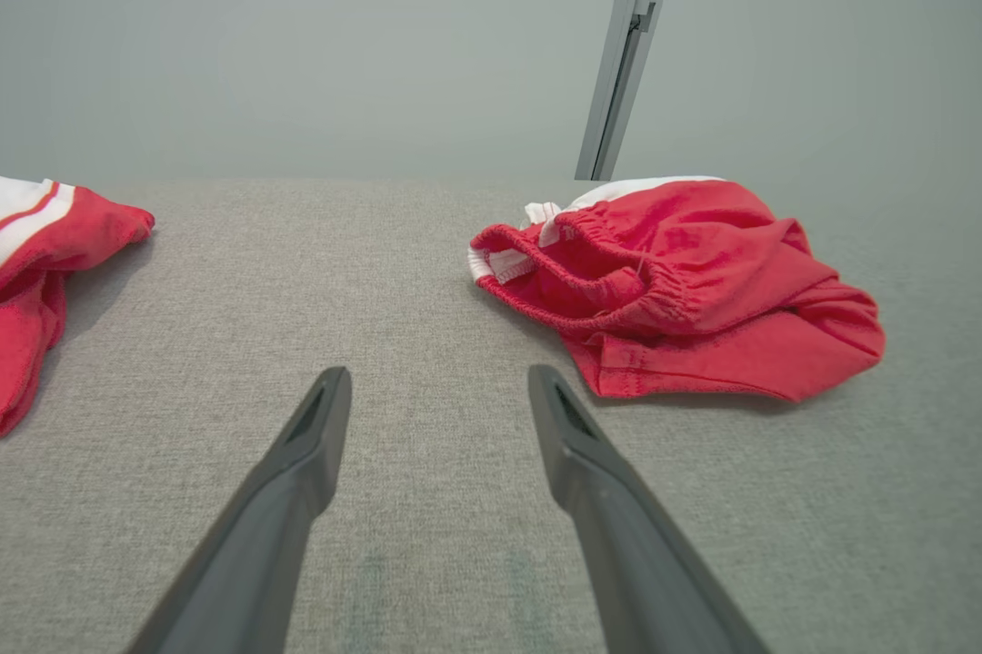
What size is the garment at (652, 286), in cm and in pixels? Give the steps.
Real size ~ 18.2 cm
Edge pixels: (478, 283), (863, 291)
Size in the image = sqrt((863 - 478)**2 + (291 - 283)**2) = 385 px
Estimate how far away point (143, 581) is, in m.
0.134
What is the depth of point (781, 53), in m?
0.616
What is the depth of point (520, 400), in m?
0.192
